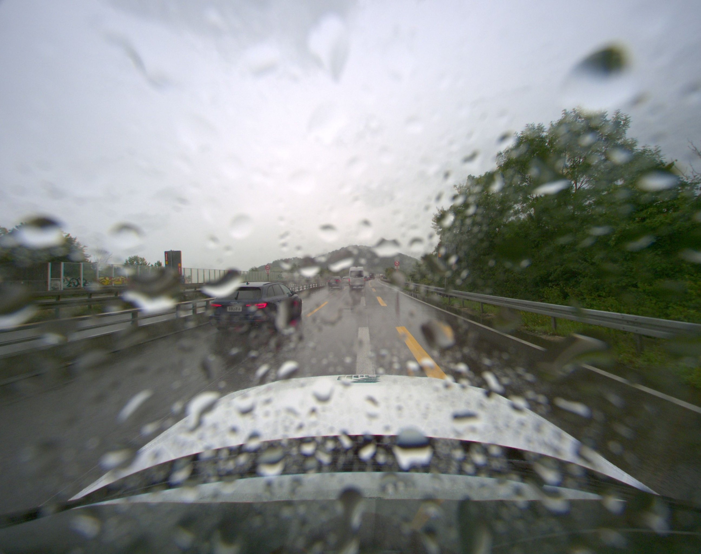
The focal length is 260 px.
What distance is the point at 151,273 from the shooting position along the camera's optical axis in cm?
4279

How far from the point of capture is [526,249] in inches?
562

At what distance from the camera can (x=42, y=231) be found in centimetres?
3183

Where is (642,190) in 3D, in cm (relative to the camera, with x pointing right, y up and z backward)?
(969, 282, -885)

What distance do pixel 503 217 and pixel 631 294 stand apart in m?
9.72

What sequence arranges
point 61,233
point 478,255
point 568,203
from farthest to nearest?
point 61,233, point 478,255, point 568,203

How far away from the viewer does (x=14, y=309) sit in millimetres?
9650

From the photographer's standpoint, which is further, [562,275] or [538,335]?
[562,275]

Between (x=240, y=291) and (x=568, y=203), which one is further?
(x=568, y=203)

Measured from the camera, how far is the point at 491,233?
671 inches

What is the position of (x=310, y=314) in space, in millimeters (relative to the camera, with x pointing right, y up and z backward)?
(-1878, -1609, -10865)

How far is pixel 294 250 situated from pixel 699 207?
3542 centimetres

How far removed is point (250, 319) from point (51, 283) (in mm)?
38691

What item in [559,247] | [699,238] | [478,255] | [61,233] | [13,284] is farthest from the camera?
[61,233]

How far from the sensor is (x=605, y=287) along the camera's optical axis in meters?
9.14

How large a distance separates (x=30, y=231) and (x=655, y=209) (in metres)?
52.8

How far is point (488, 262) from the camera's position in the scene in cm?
1861

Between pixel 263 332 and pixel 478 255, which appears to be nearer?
pixel 263 332

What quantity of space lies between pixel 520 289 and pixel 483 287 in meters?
3.49

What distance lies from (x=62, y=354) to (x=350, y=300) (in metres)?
25.5

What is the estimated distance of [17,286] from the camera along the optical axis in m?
26.8

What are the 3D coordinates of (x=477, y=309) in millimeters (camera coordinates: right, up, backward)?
(5346, -1478, -11501)

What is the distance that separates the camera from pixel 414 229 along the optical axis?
36.8 meters
